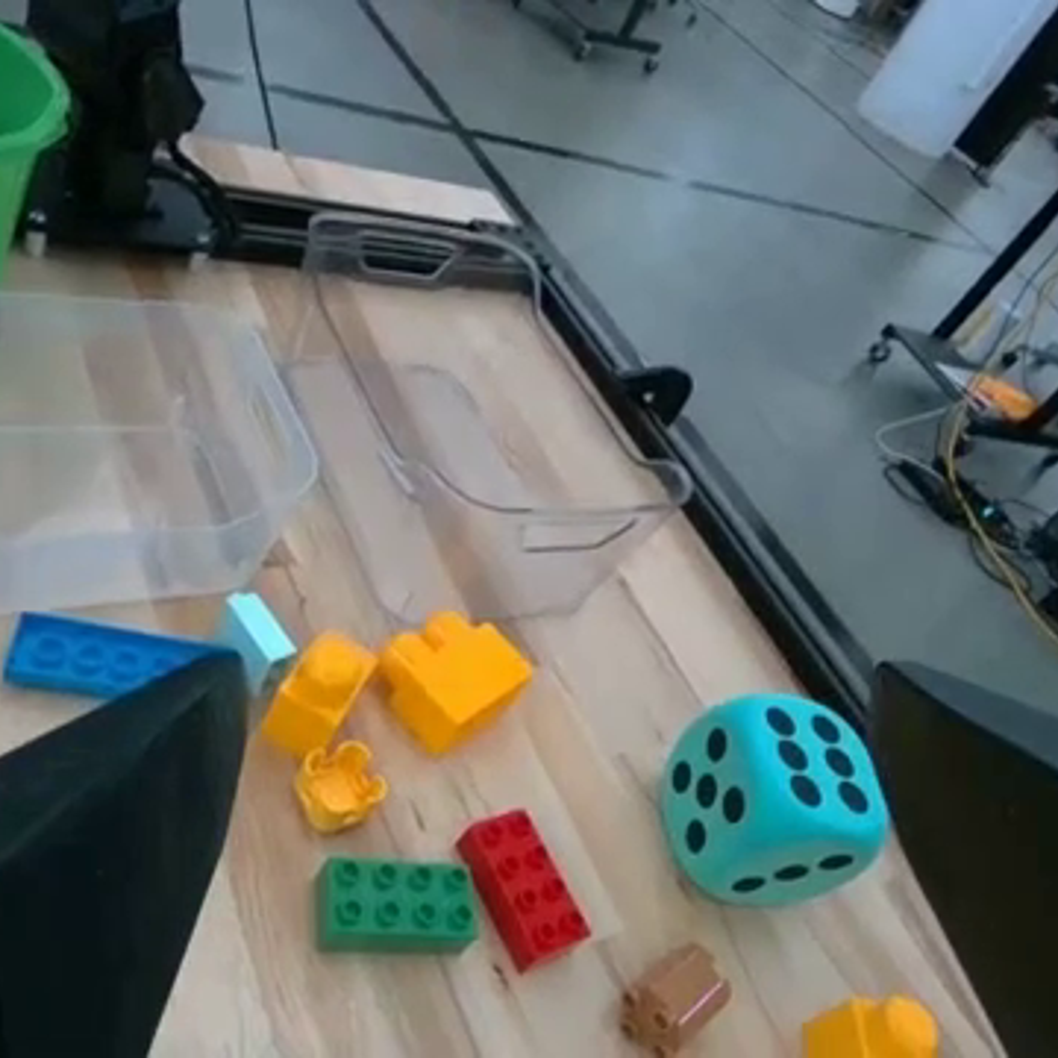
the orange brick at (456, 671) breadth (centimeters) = 6.7
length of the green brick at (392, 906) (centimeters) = 6.6
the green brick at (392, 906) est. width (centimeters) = 3.5
